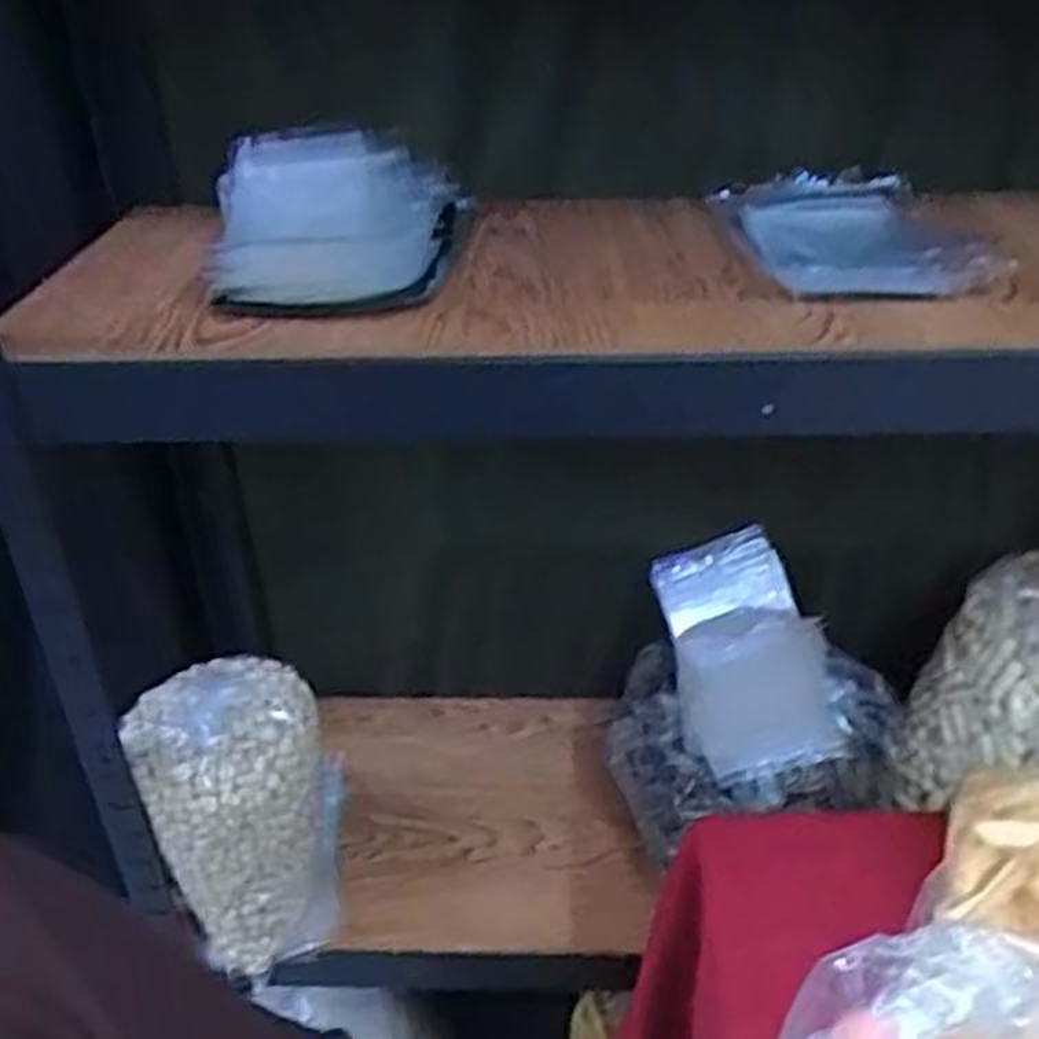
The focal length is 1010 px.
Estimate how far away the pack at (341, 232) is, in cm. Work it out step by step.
Edges: (218, 206), (473, 206)
Actual span ≈ 16.5 cm
Span in pixels = 473 − 218 = 255 px
Distance = focal length × actual span / span in pixels = 1010 × 16.5 / 255 = 65.4 cm
